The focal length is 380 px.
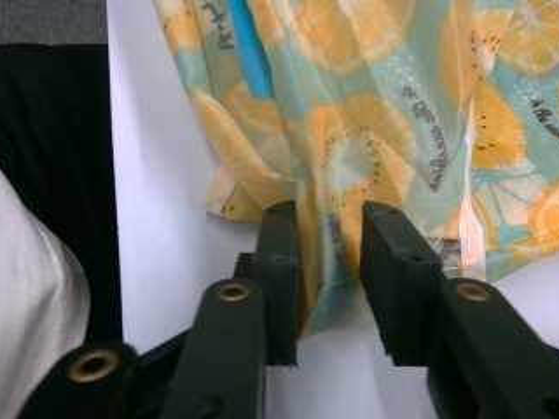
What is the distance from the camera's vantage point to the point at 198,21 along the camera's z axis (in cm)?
14.9

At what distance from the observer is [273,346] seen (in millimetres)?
74

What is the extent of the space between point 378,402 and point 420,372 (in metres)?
0.018

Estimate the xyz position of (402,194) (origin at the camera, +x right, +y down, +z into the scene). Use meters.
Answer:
(0.033, -0.004, 0.100)

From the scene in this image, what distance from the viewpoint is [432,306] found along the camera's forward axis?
71 millimetres

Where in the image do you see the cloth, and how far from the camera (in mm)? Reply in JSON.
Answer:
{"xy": [364, 105], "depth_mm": 107}

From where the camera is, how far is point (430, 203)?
9.9 centimetres

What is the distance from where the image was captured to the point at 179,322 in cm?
12.0

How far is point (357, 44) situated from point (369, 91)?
1.5 centimetres

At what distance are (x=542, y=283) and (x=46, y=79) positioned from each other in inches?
12.43

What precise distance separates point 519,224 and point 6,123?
11.64 inches

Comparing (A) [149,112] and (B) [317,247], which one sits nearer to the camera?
(B) [317,247]

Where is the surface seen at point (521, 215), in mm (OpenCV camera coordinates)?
(89, 2, 135)

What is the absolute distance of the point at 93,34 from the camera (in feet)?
3.164

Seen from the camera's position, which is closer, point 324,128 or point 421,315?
point 421,315

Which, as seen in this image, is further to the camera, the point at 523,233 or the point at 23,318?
the point at 23,318

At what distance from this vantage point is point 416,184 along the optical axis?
10.0cm

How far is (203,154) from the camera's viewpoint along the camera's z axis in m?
0.139
